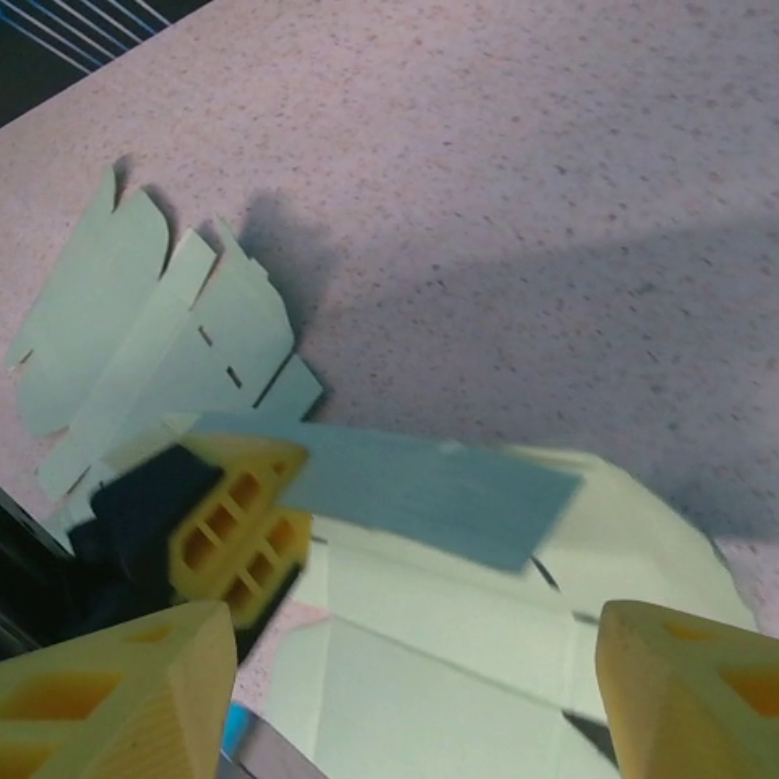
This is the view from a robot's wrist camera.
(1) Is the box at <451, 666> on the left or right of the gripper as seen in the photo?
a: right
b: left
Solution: a
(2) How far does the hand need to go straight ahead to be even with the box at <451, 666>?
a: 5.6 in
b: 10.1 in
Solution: a
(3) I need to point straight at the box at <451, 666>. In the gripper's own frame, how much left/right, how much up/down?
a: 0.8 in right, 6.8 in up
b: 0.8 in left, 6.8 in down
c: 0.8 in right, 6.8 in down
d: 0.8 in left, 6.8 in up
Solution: c
